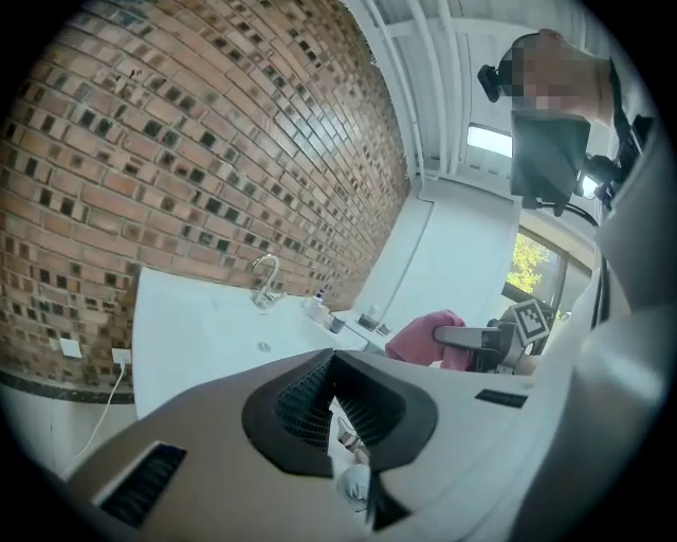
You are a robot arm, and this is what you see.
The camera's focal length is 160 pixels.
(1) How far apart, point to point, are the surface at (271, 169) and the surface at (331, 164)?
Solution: Approximately 35.9 cm
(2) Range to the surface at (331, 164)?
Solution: Approximately 77.3 cm
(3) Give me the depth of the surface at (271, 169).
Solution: Approximately 55.9 cm
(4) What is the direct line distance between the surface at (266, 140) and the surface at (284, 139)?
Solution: Approximately 8.2 cm
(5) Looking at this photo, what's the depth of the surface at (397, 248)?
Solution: Approximately 182.6 cm
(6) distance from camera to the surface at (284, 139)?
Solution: Approximately 52.8 cm
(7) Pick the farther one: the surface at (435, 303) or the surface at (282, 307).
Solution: The surface at (435, 303)
